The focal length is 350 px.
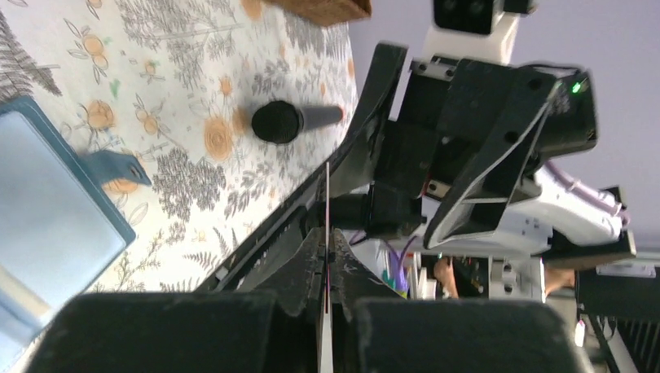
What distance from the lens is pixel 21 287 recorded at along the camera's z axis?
0.565ft

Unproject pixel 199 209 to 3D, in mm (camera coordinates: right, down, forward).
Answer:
(-114, 20, 305)

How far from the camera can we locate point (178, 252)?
0.281m

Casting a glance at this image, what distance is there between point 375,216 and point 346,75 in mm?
331

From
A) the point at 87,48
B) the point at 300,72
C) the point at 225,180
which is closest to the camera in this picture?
the point at 87,48

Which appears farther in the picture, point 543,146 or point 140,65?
point 543,146

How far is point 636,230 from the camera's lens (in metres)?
0.739

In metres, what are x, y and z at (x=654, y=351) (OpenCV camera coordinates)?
(1.526, 0.776, 1.620)

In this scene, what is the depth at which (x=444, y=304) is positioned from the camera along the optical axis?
0.033m

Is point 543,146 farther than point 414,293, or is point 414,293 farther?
point 414,293

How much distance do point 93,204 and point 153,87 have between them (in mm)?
103

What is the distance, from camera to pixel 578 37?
0.630m

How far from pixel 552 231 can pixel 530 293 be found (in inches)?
25.57

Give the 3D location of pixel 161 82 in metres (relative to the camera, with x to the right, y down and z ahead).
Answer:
(-0.129, -0.080, 0.269)

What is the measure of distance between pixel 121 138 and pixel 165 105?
0.050 meters

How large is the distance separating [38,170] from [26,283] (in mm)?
57

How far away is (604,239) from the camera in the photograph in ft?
1.437

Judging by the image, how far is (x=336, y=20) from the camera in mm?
521

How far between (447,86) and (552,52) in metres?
0.553

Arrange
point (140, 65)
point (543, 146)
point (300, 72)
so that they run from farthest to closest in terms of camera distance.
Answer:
point (300, 72), point (543, 146), point (140, 65)

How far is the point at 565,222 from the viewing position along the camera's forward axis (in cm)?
41.9

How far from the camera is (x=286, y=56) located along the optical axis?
46.4 centimetres

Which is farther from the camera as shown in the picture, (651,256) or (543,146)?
(651,256)
